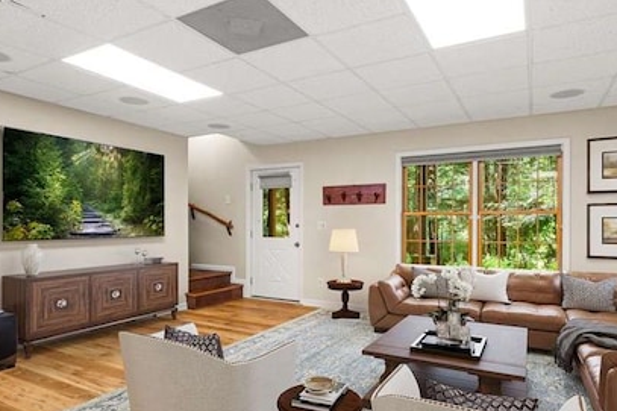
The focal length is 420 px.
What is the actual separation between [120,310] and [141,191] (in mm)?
1611

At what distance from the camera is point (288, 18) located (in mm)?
2775

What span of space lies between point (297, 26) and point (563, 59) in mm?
2176

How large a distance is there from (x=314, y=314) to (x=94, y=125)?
3763 mm

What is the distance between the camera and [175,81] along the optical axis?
159 inches

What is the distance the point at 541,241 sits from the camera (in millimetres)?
5330

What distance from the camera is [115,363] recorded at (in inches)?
152

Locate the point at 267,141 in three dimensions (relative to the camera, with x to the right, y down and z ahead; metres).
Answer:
(-0.65, -0.99, 6.85)

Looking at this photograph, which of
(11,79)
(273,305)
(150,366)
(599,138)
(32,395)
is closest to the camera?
(150,366)

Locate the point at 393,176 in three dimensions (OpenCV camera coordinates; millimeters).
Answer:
(1216, -393, 6130)

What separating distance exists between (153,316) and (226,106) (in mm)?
3009

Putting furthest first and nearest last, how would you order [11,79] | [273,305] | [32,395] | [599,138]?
[273,305] → [599,138] → [11,79] → [32,395]

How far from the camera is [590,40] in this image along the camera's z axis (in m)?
3.10

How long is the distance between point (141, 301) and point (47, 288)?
46.5 inches

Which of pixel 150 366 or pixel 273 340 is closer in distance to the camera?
pixel 150 366

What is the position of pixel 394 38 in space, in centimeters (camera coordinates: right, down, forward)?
(61, -116, 308)

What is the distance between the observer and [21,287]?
405cm

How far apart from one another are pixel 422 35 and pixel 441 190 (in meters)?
3.22

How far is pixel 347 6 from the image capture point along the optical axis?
8.61 feet

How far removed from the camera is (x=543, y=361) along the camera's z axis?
3863 mm

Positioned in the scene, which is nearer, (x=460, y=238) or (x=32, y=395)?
(x=32, y=395)

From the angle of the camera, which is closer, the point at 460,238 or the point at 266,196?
the point at 460,238

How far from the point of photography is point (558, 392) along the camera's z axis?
10.4 feet
